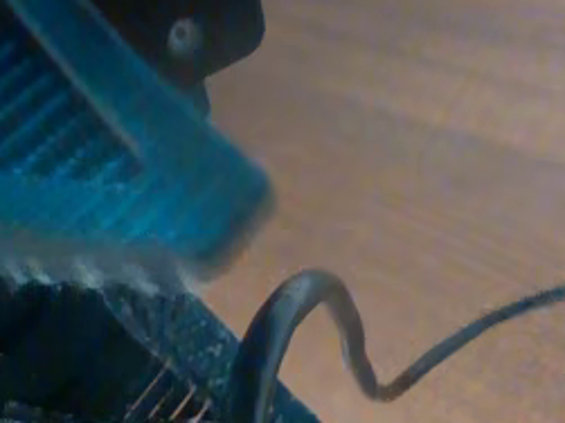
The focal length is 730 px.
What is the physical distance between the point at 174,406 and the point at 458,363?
13.75 inches

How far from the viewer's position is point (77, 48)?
9.1cm

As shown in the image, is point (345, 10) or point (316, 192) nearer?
point (316, 192)

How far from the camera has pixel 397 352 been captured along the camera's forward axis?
47.0 cm

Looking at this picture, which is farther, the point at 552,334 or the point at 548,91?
the point at 548,91

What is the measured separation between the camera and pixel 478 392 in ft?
1.43

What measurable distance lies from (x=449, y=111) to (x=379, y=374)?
0.20m

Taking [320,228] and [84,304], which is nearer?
[84,304]

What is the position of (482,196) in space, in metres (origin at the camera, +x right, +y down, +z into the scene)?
(0.132, -0.009, 0.502)

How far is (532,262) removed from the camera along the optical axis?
46.4 centimetres

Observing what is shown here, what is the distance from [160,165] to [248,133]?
1.810 ft

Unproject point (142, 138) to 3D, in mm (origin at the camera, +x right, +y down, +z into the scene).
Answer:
(-16, -8, 81)

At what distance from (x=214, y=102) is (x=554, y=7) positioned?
0.28m

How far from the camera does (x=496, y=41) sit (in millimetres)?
564

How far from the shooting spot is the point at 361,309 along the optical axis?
19.58 inches

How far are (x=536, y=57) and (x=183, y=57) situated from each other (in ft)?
1.39

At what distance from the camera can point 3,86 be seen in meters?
0.09

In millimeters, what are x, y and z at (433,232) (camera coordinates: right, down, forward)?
(100, 15, 503)

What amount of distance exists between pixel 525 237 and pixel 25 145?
1.421 ft

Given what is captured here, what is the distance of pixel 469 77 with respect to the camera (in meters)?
0.56

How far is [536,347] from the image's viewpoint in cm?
43.5

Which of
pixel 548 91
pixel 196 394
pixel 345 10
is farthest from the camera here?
pixel 345 10

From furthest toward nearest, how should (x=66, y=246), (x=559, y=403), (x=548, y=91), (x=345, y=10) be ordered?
(x=345, y=10)
(x=548, y=91)
(x=559, y=403)
(x=66, y=246)
